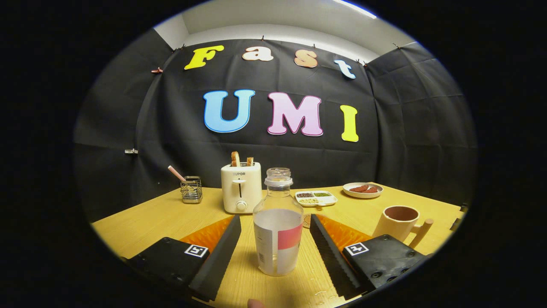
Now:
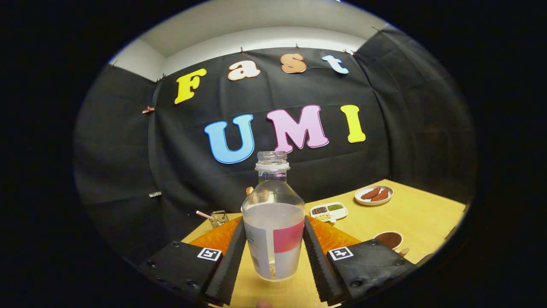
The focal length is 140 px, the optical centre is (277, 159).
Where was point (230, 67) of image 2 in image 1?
[247, 49]
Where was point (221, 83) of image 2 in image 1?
[234, 60]
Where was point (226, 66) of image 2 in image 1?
[244, 48]
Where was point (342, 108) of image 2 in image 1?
[341, 106]
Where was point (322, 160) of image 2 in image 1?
[312, 150]
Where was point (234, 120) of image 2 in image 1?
[235, 93]
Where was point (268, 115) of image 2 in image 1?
[270, 95]
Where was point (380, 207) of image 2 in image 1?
[369, 200]
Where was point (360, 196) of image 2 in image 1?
[348, 189]
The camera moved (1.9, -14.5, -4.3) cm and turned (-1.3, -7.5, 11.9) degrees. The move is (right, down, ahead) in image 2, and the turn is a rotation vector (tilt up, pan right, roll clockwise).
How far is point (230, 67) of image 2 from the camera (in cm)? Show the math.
Same point in image 1: (247, 49)
Lens distortion: too large to triangulate
Depth ~ 77.5 cm
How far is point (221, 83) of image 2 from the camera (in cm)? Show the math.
Same point in image 1: (234, 60)
Lens distortion: too large to triangulate
Depth ~ 76.5 cm
